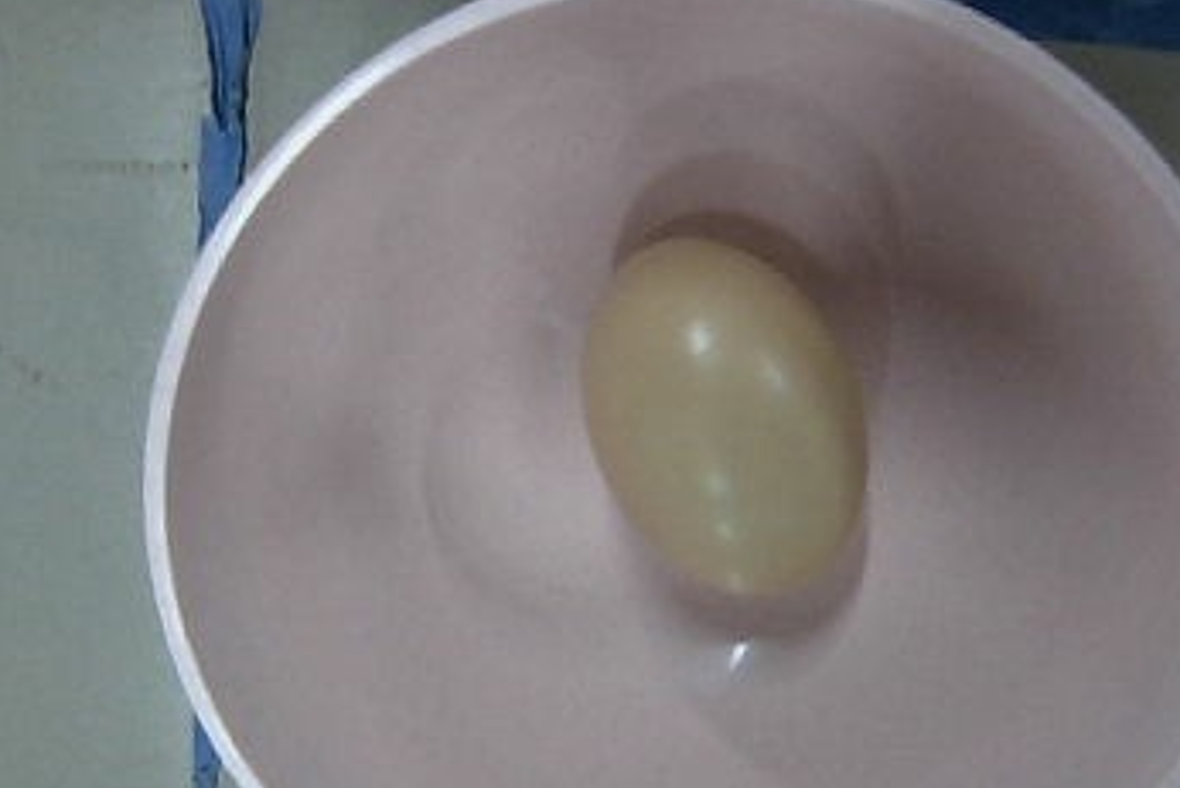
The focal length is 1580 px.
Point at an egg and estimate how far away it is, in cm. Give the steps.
Position in the image: (724, 400)
Edge pixels: (641, 249), (807, 582)
Apparent size = sqrt((807 - 641)**2 + (582 - 249)**2) = 372 px
Physical size ~ 5.8 cm
Distance from the camera = focal length * physical size / apparent size = 1580 * 5.8 / 372 = 24.6 cm
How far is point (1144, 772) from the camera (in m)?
0.212
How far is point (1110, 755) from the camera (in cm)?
21.8
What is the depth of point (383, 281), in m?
0.244
